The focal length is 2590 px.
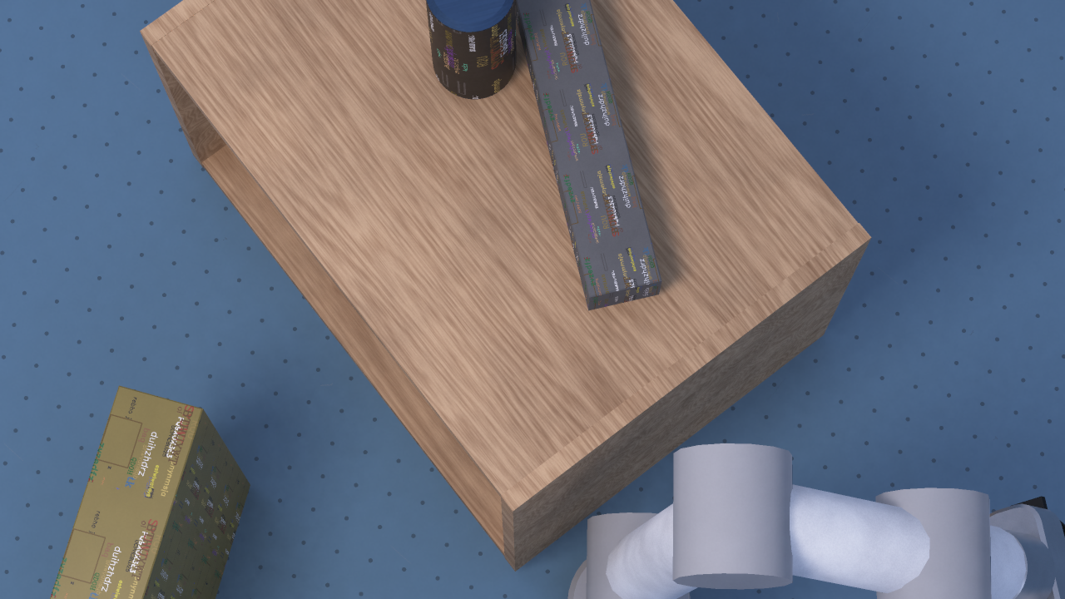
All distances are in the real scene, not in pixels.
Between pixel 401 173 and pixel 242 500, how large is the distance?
0.329 metres

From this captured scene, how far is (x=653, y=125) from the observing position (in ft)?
5.366

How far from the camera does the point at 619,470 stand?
1.753m

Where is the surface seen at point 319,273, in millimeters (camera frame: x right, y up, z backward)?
(-155, 19, -1879)

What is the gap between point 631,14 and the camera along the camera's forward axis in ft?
5.423

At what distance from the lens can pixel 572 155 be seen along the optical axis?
159.3 centimetres

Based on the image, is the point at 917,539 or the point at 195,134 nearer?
the point at 917,539

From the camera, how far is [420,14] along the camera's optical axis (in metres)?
1.653

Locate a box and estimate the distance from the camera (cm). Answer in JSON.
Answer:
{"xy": [588, 151], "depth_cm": 159.3}

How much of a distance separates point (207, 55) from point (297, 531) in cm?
38.0

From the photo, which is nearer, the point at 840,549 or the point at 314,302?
the point at 840,549

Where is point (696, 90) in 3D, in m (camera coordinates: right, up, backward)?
(0.104, 0.133, -1.641)

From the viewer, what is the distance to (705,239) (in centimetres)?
161.8

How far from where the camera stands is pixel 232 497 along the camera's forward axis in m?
1.789

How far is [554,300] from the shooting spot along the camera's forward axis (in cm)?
160.8

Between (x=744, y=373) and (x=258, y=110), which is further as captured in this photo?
(x=744, y=373)

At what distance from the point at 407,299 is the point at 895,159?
1.551 feet

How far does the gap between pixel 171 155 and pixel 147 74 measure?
0.067m
